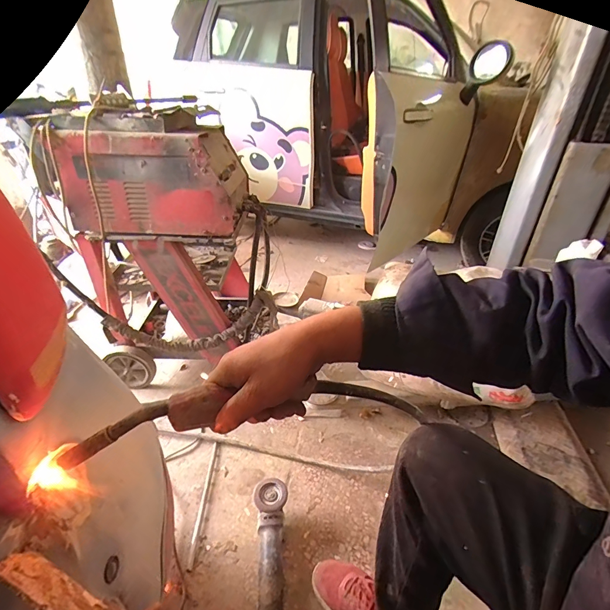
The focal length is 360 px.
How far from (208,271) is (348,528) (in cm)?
90.8

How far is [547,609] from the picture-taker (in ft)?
1.337

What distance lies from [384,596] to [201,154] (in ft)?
3.485

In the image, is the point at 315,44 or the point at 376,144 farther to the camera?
the point at 315,44

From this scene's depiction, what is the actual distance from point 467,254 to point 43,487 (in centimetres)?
223.1

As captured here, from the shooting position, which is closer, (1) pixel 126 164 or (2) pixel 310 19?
(1) pixel 126 164

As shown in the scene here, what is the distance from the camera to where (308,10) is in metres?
2.033

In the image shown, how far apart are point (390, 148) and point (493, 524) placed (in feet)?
4.087

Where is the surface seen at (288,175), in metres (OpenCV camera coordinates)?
(-0.103, -0.833, 2.308)

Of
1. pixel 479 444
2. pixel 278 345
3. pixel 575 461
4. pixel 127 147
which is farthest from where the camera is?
pixel 575 461

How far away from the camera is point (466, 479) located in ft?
1.617

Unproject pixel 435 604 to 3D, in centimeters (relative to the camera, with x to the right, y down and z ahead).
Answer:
(21.6, 49.6, 59.5)

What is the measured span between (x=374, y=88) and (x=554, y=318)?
4.147ft

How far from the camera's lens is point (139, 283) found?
1.208m

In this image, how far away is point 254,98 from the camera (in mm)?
2145

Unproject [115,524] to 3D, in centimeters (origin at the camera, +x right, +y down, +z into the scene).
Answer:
(-21.7, 25.0, 41.0)

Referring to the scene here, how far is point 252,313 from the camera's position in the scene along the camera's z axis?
4.053 ft

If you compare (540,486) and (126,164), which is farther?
(126,164)

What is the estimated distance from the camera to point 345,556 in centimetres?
89.2

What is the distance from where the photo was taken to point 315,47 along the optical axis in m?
2.124

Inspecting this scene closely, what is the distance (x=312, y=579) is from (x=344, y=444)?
0.395 metres

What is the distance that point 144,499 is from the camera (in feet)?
1.600

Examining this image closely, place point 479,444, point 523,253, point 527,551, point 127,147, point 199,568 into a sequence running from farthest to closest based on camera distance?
point 523,253 → point 127,147 → point 199,568 → point 479,444 → point 527,551
